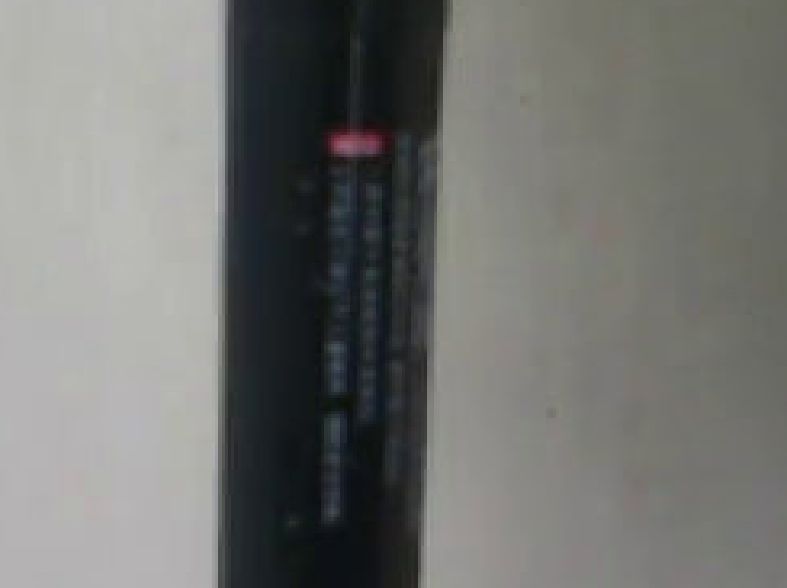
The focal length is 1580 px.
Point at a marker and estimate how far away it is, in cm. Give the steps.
Location: (335, 277)
Endpoints: (222, 467), (421, 469)
Size in the image = sqrt((421 - 222)^2 + (469 - 467)^2) = 199 px
Actual size: about 1.3 cm
Distance = focal length * actual size / size in the image = 1580 * 1.3 / 199 = 10.3 cm
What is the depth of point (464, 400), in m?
0.17
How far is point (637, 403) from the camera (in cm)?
15.7
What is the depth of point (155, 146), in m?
0.18
